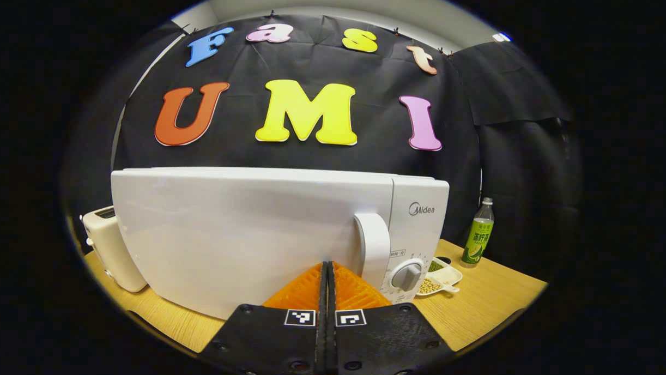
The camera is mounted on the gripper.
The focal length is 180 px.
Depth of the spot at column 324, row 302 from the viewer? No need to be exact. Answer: The spot at column 324, row 302 appears at a camera distance of 80 millimeters.
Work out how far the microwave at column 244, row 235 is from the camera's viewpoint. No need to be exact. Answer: Looking through the camera, the microwave at column 244, row 235 is about 117 millimeters away.
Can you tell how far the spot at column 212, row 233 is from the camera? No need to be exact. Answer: The distance between the lens and the spot at column 212, row 233 is 111 millimeters.
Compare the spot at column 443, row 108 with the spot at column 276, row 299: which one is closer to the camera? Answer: Depth-wise, of the spot at column 443, row 108 and the spot at column 276, row 299, the nearer is the spot at column 276, row 299.
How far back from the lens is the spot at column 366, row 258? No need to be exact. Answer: The z-distance from the camera to the spot at column 366, row 258 is 112 millimeters.
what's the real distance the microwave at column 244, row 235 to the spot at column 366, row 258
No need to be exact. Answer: Going straight from the microwave at column 244, row 235 to the spot at column 366, row 258 covers 93 millimeters.
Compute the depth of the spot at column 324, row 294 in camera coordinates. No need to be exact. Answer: The spot at column 324, row 294 is at a depth of 89 millimeters.
